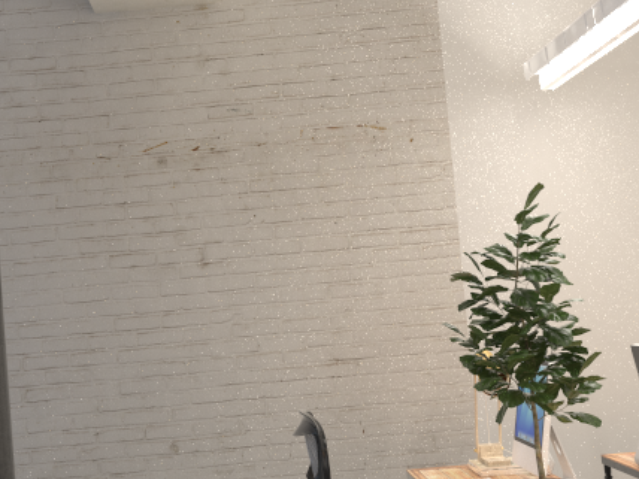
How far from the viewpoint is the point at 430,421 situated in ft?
21.0

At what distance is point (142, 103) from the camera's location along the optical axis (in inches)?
252

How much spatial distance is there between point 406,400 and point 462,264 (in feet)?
2.31

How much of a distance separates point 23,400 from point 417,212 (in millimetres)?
2106

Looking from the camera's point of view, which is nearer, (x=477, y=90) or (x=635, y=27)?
(x=635, y=27)

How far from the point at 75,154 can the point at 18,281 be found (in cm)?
67

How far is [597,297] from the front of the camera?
6485 millimetres

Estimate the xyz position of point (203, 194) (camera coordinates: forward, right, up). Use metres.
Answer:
(6.39, -0.56, 0.22)

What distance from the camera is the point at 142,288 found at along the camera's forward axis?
20.8 ft

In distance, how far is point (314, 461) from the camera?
4897 millimetres

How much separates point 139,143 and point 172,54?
47cm

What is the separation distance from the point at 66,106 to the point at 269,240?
1.19 m

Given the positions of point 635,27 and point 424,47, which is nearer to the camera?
point 635,27

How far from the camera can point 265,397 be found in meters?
6.36

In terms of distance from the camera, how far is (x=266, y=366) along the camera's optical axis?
6.37 metres

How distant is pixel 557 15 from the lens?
6.55 meters

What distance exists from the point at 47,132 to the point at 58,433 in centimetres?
146

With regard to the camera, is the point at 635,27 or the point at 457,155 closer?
the point at 635,27

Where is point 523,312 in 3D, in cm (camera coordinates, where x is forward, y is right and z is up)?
(412, 62, -22)

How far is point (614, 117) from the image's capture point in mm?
6538

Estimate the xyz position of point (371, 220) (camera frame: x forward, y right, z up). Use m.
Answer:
(6.44, 0.24, 0.09)
